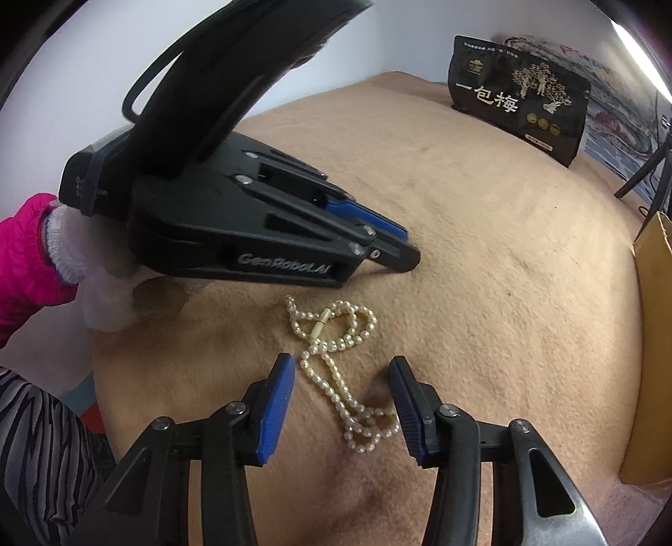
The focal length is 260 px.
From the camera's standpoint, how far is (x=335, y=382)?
0.125 m

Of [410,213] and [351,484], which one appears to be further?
[410,213]

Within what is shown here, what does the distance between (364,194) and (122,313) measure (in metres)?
0.199

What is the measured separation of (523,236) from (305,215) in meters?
0.171

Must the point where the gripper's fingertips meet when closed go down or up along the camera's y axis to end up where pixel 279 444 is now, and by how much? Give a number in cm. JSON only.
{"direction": "down", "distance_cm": 3.9}

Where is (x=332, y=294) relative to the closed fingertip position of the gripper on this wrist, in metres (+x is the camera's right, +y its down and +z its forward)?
(-0.004, -0.035, 0.024)

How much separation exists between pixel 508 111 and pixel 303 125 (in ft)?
1.034

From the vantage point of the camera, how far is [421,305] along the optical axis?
0.141 m

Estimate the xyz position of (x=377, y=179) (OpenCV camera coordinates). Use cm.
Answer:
(3.6, -9.9, 21.2)

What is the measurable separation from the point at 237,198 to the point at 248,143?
76 millimetres

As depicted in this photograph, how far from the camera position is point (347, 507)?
0.089 meters

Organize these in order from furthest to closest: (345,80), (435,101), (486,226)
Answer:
(345,80), (435,101), (486,226)

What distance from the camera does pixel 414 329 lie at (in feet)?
0.439

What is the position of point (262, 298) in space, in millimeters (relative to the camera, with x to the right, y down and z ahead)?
(-47, 4, 159)

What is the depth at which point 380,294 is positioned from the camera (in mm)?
149

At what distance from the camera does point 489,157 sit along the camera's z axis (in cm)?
22.8

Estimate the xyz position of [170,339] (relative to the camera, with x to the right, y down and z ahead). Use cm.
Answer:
(-11.5, 3.3, 15.1)

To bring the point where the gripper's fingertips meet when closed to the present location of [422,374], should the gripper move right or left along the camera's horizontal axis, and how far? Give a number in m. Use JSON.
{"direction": "right", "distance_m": 0.042}

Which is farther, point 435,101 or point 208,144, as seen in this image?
point 435,101

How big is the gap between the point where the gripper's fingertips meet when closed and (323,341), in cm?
1.5

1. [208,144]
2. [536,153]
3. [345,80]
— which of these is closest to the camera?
[208,144]

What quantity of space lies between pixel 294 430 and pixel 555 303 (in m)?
0.176

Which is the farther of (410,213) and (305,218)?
(410,213)

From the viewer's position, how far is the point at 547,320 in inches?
4.76

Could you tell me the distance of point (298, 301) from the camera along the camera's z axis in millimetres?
154

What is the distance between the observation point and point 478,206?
18.2 cm

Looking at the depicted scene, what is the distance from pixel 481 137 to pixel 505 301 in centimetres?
26.0
